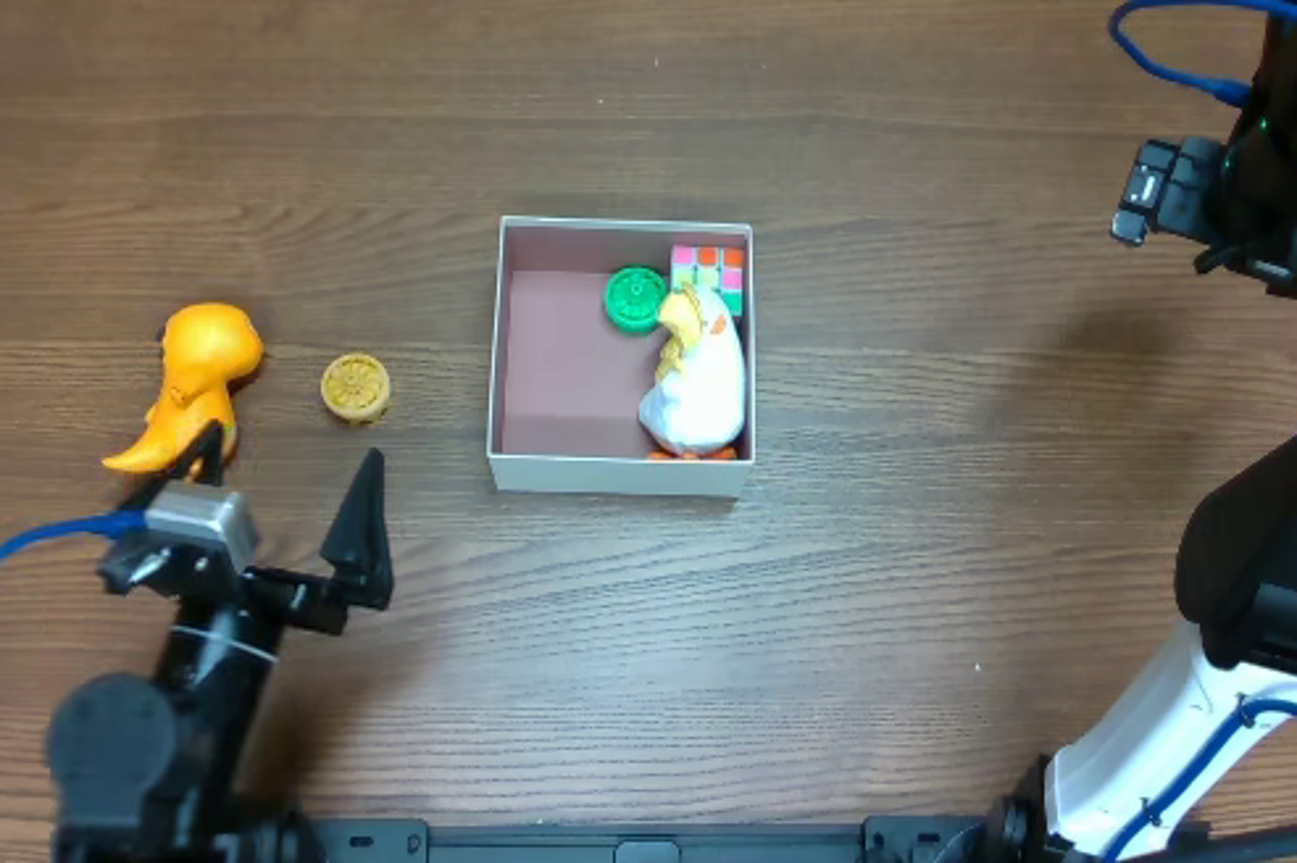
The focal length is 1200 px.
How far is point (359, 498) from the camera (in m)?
0.652
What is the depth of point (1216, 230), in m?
0.728
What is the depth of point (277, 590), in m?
0.627
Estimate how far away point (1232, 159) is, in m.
0.688
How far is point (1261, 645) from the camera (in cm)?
55.9
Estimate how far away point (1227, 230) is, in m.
0.719
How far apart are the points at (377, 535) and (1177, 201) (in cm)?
52.1
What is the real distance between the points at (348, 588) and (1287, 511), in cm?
45.2
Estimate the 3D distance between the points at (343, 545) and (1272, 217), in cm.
54.8
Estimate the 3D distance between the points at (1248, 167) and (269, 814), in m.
0.661
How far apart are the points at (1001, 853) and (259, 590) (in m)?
0.461
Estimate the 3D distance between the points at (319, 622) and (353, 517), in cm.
6.0
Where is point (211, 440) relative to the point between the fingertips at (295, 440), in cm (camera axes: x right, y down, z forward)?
-4.9, 0.0, 0.2
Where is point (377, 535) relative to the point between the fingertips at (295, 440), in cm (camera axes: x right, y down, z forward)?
5.1, 5.3, -1.6
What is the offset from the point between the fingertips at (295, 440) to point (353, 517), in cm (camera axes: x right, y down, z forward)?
4.6, 3.9, -5.2
